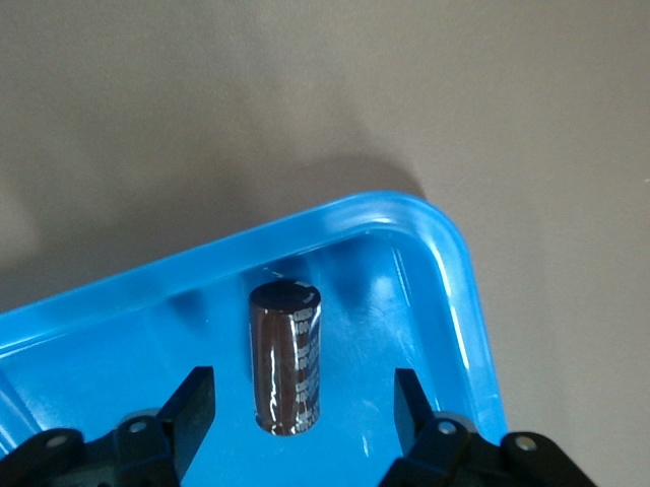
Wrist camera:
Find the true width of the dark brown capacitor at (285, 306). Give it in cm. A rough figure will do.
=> 3 centimetres.
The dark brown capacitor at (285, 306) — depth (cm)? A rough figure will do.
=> 15 centimetres.
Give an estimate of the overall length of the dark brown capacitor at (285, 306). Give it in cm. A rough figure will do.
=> 6 centimetres.
